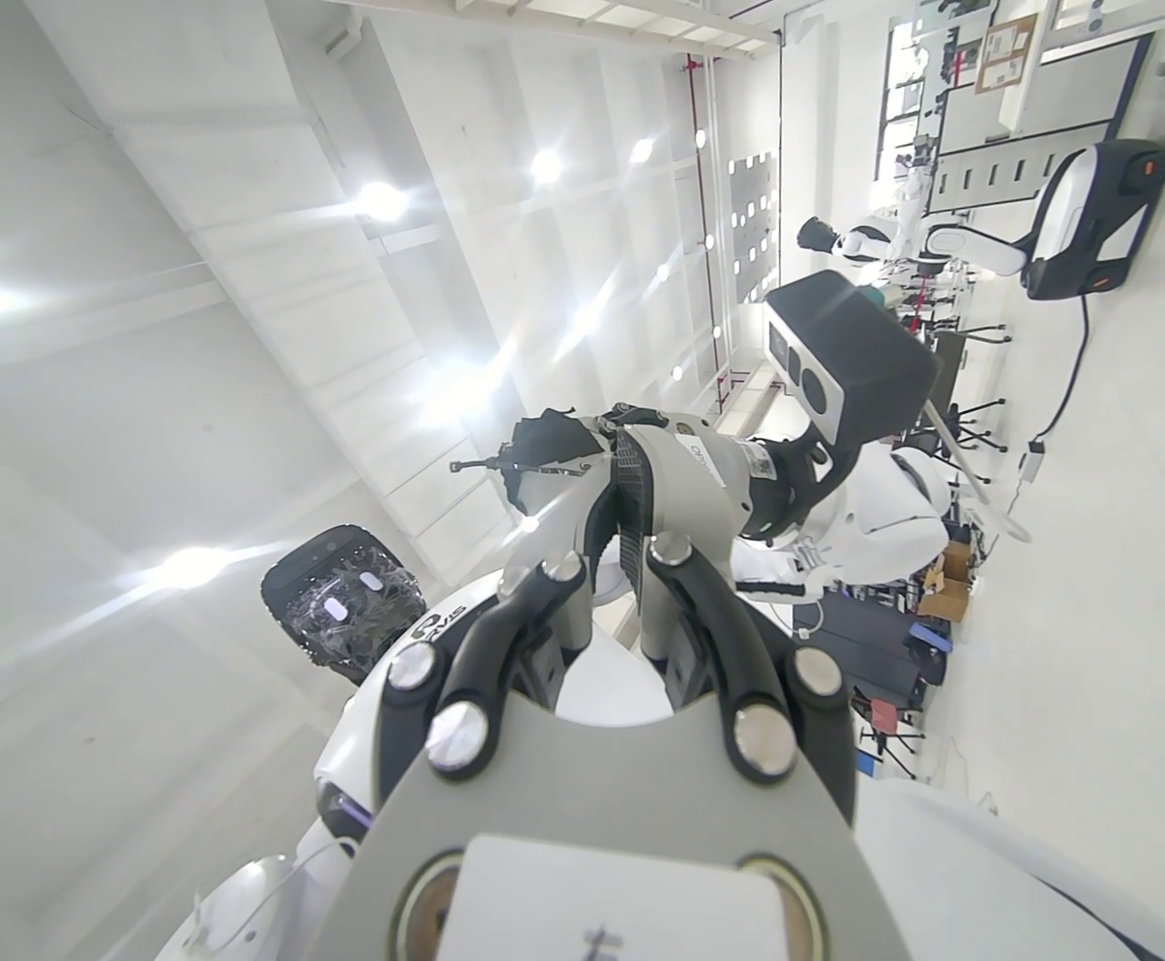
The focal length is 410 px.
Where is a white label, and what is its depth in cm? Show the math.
Pixel: (523, 899)
Edges: (453, 898), (779, 898)
Size in the image = 779 − 453 = 326 px
Real size ≈ 3.5 cm
Depth = focal length × real size ÷ size in the image = 410 × 3.5 ÷ 326 = 4.4 cm
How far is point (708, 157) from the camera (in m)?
7.08
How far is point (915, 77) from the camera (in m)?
5.31
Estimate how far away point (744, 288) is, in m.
7.94
